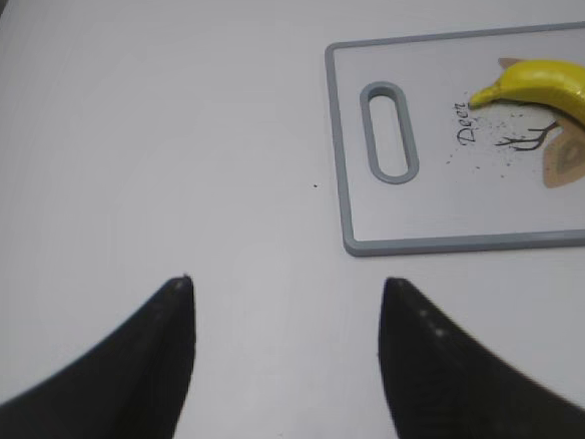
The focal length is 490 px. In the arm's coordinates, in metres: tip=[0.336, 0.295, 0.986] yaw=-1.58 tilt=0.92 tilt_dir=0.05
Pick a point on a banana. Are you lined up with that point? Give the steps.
Banana: at (563, 85)
Spot straight below the gripper: (307, 429)
Offset right in the image: about 0.215 m
Offset up in the image: about 0.251 m
Image right, in the arm's axes = (cos(yaw), sin(yaw)) = (cos(-1.58), sin(-1.58)) = (-0.009, -1.000)
Image up, in the arm's axes = (-sin(yaw), cos(yaw)) = (1.000, -0.009)
Move = offset right * image right + offset up * image up = 0.215 * (-0.009, -1.000) + 0.251 * (1.000, -0.009) = (0.249, -0.217) m
Target = tip + move = (0.336, 0.295) + (0.249, -0.217) = (0.585, 0.078) m
Length of the move = sqrt(0.249^2 + (-0.217)^2) = 0.330 m
Lined up (within 0.02 m)? 0.330 >= 0.02, so no
